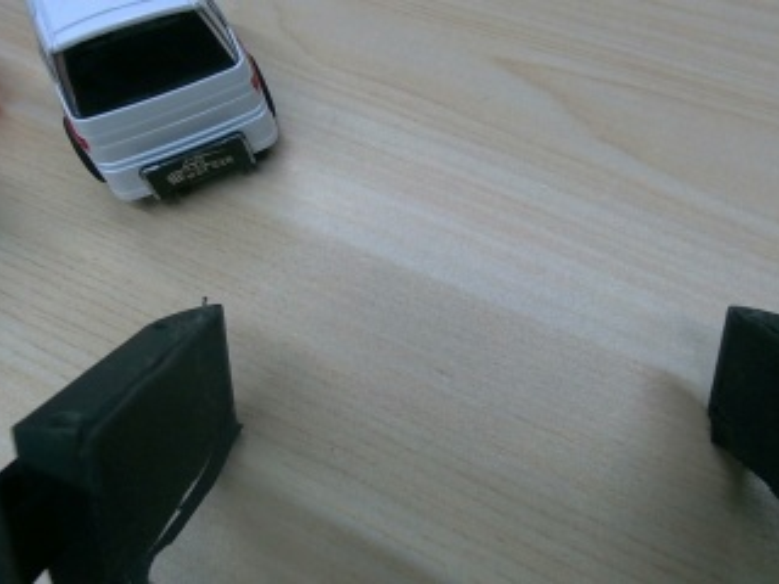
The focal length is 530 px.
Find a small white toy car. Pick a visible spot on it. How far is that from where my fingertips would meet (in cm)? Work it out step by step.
Where the fingertips would meet: pixel (464, 322), depth ≈ 11.2 cm
Small white toy car: pixel (164, 91), depth ≈ 10.3 cm
Ahead = object depth − fingertip depth = 10.3 − 11.2 = -0.9 cm
Right of the fingertips ≈ -5.9 cm
Down from the fingertips ≈ -4.6 cm
Distance = √(ahead² + right² + down²) = √((-0.9)² + (-5.9)² + (-4.6)²) = 7.5 cm
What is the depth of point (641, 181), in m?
0.124
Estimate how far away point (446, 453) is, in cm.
9.5
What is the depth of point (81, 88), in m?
0.098
